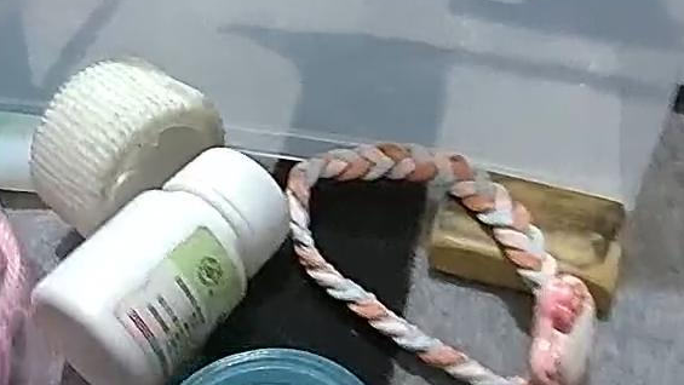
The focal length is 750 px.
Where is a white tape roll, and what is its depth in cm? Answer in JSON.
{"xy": [121, 125], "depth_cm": 14.0}
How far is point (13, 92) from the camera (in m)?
0.192
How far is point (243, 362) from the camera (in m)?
0.120
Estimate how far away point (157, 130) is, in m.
0.143
